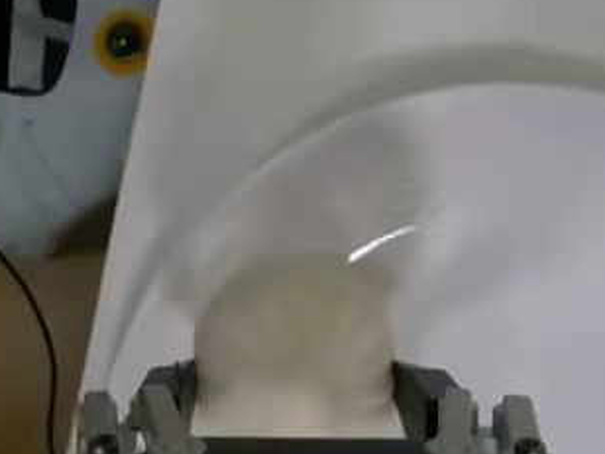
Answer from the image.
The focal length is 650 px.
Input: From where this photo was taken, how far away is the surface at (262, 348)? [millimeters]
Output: 229 mm
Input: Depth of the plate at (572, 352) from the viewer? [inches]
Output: 10.2 in
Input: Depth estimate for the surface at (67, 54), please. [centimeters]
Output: 79.5 cm
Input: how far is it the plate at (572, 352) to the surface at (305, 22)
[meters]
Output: 0.176 m
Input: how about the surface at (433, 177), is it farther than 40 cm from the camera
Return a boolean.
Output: false
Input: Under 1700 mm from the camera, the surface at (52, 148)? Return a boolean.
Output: true
